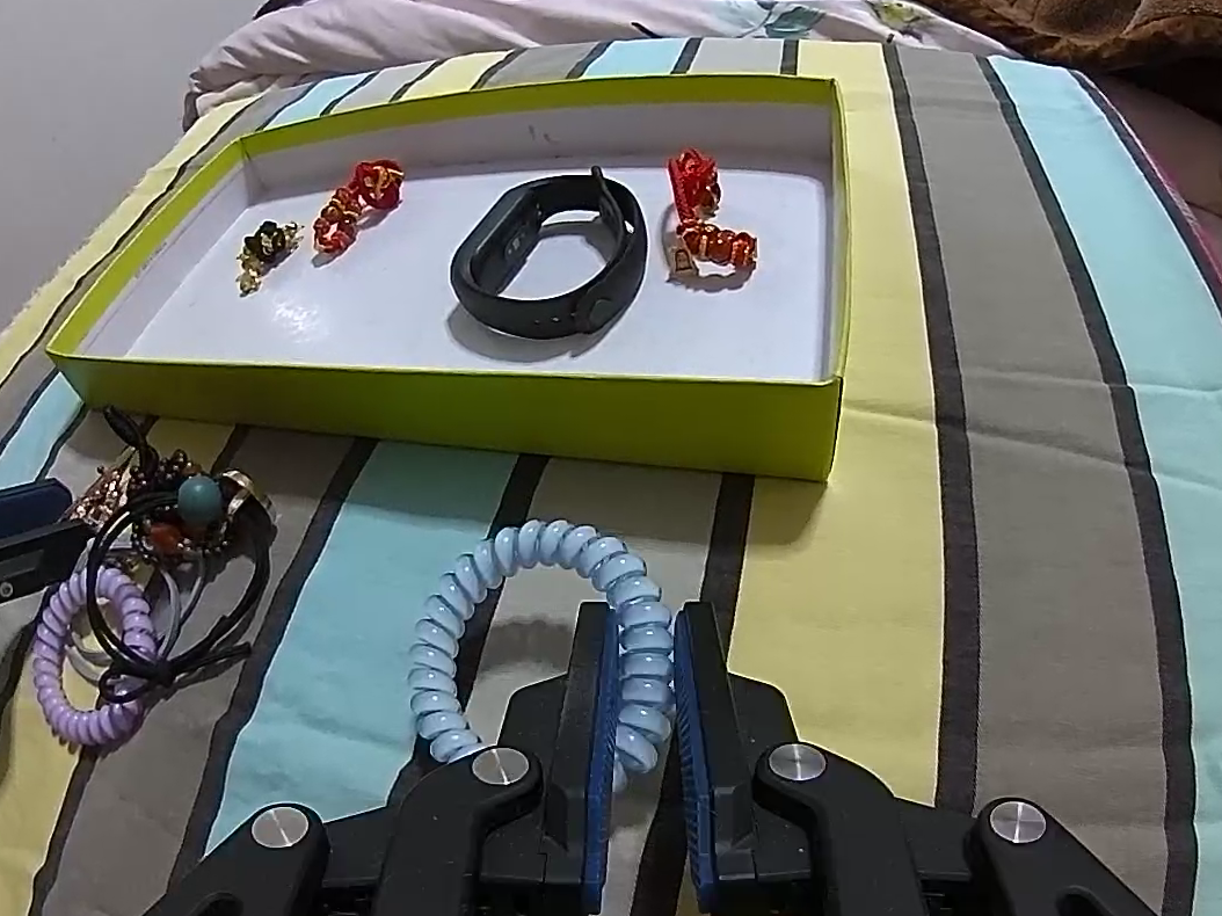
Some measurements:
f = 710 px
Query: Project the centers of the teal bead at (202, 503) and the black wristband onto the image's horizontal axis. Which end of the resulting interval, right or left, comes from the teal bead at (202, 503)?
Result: left
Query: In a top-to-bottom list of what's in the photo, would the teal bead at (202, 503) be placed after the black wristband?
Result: yes
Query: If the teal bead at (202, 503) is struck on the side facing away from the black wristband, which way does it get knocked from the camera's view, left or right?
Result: right
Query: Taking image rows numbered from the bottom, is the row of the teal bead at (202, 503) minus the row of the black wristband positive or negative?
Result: negative
